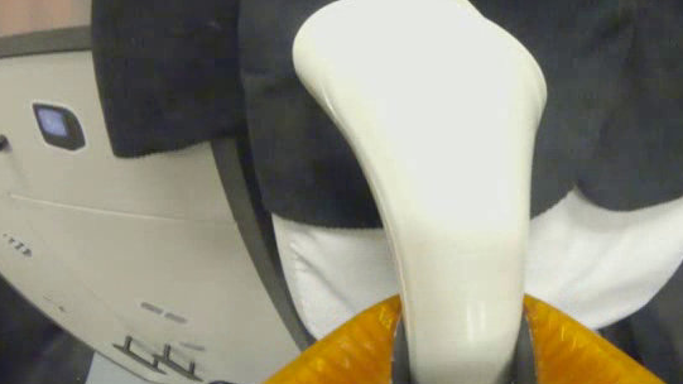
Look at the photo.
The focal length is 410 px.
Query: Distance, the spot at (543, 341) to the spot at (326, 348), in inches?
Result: roughly 2.5in
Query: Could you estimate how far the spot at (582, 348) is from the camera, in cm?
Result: roughly 9.4cm
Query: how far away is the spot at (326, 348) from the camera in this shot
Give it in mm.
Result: roughly 114mm
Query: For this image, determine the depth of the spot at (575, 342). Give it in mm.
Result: roughly 98mm
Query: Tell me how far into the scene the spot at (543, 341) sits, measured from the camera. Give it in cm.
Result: roughly 10.4cm
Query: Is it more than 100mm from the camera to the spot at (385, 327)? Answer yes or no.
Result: yes
